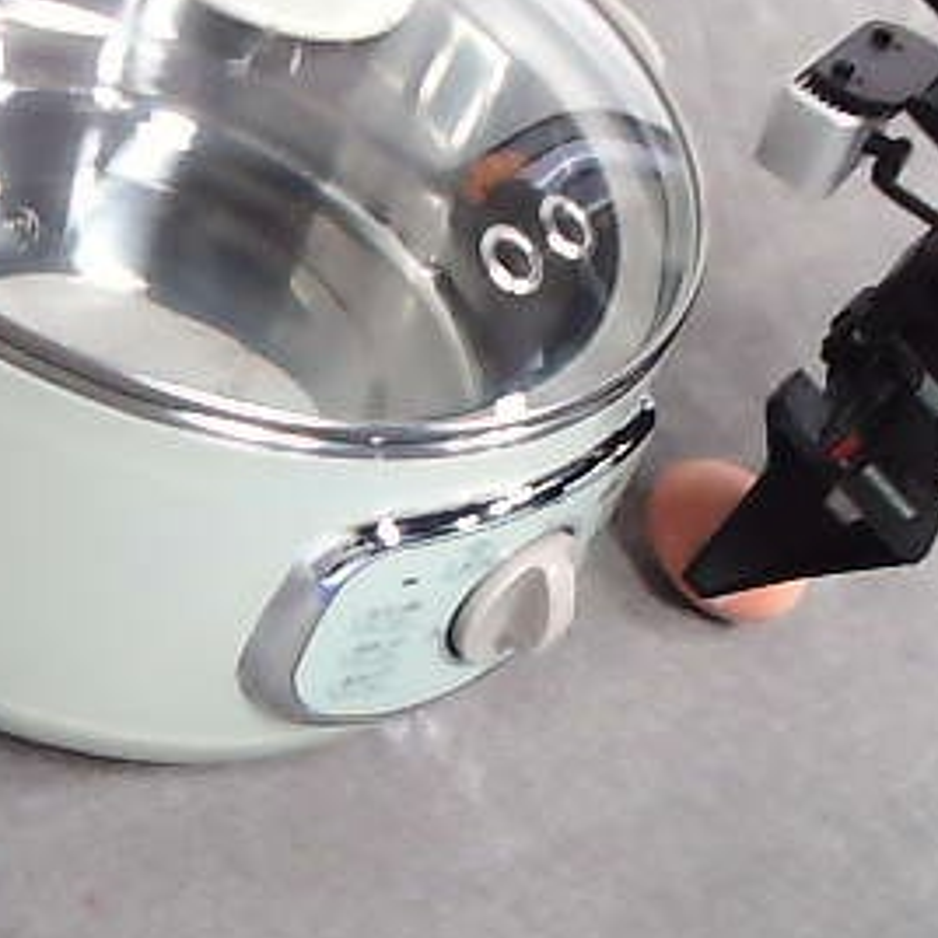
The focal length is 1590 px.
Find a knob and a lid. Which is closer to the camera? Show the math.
Knob: pixel (516, 614), depth ≈ 36.0 cm
Lid: pixel (267, 152), depth ≈ 46.4 cm
Depths: 36.0 < 46.4
Answer: knob
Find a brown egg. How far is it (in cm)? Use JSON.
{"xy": [701, 491], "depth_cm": 50.8}
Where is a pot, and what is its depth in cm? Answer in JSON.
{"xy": [148, 309], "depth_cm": 48.7}
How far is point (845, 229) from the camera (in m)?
0.689
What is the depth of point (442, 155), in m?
0.450
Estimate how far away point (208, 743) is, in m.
0.373
